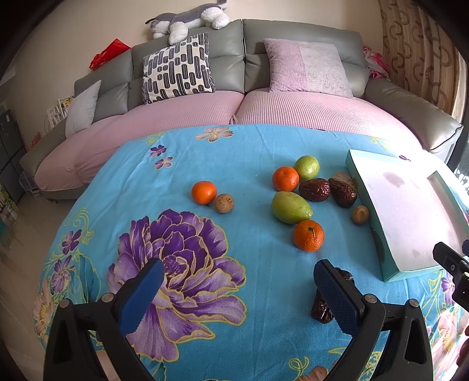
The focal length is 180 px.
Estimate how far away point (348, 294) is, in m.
0.068
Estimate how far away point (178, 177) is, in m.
0.298
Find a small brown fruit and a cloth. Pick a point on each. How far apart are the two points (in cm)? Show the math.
Small brown fruit: at (223, 202), depth ≈ 22.8 cm
Cloth: at (228, 312), depth ≈ 15.1 cm
Offset in the image plane ≈ 10.7 cm
Depth offset = 22.8 − 15.1 = 7.7 cm
Total distance = √(offset in the image plane² + depth offset²) = √(10.7² + 7.7²) = 13.2 cm
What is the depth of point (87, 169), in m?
0.592
